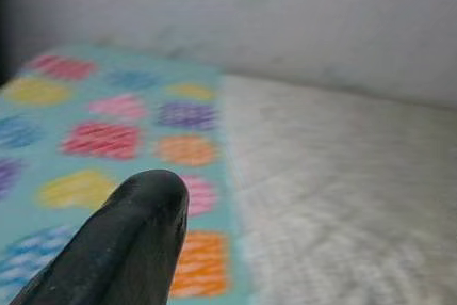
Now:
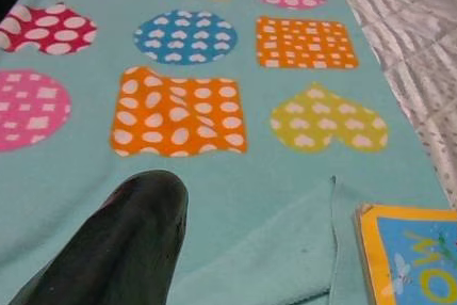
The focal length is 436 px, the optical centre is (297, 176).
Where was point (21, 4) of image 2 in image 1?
out of view
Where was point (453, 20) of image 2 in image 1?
[331, 223]
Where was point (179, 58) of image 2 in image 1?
hidden
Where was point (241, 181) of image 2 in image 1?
out of view
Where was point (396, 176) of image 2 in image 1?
out of view
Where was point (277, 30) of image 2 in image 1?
hidden
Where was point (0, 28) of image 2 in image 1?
out of view
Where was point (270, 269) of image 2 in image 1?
out of view
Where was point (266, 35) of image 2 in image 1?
hidden
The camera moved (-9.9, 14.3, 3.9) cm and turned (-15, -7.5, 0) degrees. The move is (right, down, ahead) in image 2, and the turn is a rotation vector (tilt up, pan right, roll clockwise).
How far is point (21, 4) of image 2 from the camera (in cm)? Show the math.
In image 1: out of view, so can't triangulate
Estimated depth ≈ 56.5 cm
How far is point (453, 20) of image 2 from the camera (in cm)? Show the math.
In image 1: (331, 223)
Lens distortion: small
With the camera's turn undone = (331, 223) rotated by (15, 7.5, 0) degrees = (390, 108)
Parallax in y = 108 − 20 = 88 px
Pixels from centre = 108 − 176 = -68 px
Depth = (focal length × move down − pixels from centre × move ahead) ÷ parallax = (436 × 14.3 − (-68) × 3.9) ÷ 88 = (6234.8 − (-265.2)) ÷ 88 = 6500 ÷ 88 = 73.9 cm
